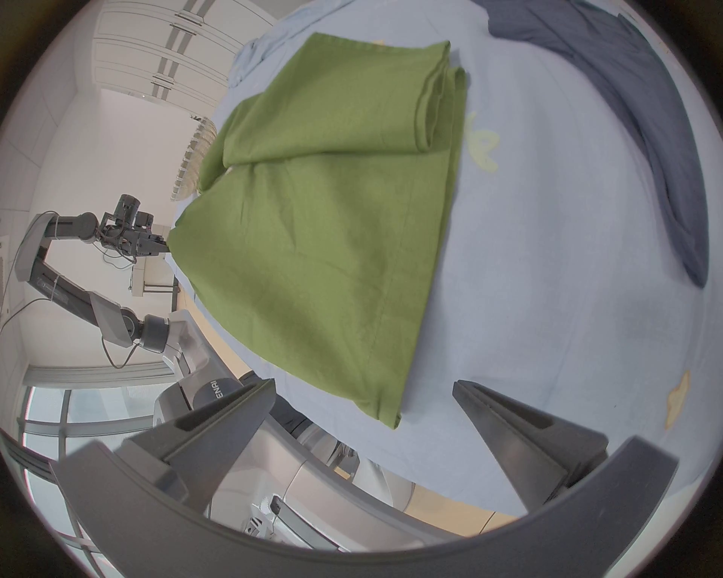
The actual distance between point x=237, y=262 and point x=373, y=302 is close to 159 millimetres.
The camera is separated from point x=401, y=438 by 107 millimetres.
The estimated depth of point x=237, y=262 from the camera is 185 millimetres.
The camera is separated from point x=234, y=175 by 219 millimetres.
